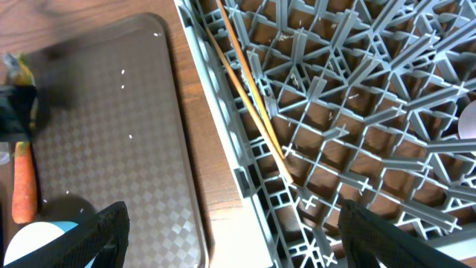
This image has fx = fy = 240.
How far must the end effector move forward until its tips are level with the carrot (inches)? 8.3
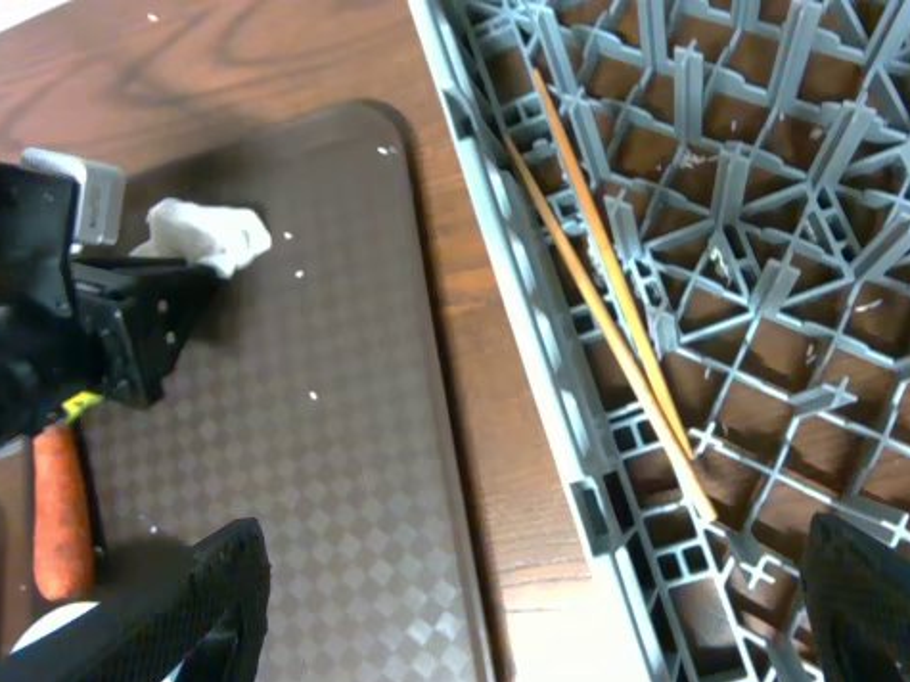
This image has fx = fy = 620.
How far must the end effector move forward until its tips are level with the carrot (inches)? 9.3
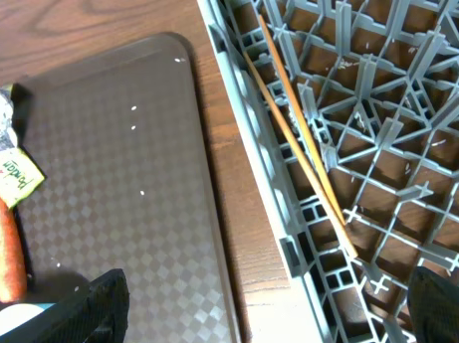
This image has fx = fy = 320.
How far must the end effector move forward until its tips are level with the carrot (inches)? 8.5
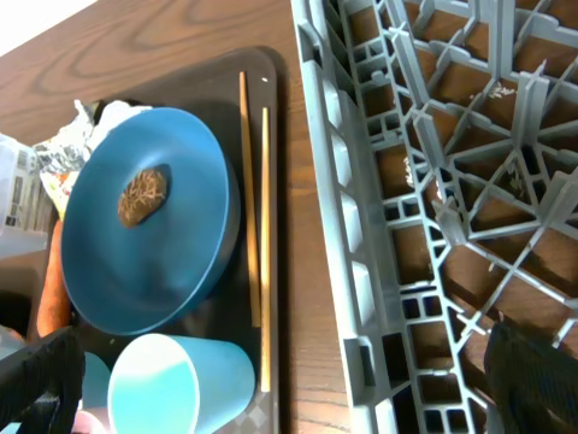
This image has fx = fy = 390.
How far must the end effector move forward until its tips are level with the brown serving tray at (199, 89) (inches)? 14.0
